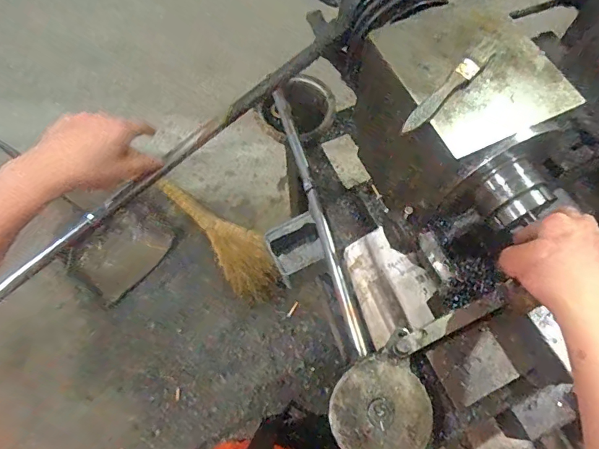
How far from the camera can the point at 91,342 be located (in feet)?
4.47

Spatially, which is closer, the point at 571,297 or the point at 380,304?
the point at 571,297

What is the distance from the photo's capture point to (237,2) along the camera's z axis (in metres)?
0.95

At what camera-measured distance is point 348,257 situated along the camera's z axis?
68.4cm

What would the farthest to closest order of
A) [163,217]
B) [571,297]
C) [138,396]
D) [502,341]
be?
[163,217]
[138,396]
[502,341]
[571,297]

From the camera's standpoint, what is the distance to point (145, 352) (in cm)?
135.6

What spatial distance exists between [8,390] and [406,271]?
4.062 feet

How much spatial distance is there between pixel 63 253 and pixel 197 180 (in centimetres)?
49.3

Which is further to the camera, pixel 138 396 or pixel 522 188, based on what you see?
pixel 138 396

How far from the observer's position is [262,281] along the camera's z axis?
1383 mm

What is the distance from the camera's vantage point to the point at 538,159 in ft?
2.11

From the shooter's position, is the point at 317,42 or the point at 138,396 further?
the point at 138,396

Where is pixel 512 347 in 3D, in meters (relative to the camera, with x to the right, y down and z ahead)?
(0.239, 0.138, 0.464)

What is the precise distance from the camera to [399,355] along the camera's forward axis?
0.45 metres

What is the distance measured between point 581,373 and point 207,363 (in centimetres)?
119.7

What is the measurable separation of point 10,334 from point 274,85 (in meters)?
1.21

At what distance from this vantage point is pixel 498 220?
0.44 metres

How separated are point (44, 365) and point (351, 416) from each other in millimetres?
1215

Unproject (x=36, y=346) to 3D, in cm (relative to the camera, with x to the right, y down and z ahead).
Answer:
(-78.3, 36.2, 131.1)

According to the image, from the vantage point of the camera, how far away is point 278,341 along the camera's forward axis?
4.448ft

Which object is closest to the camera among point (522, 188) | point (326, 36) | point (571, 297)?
point (571, 297)

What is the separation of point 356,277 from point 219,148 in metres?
1.17

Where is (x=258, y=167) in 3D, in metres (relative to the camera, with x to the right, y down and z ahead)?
(-0.152, -0.214, 1.594)
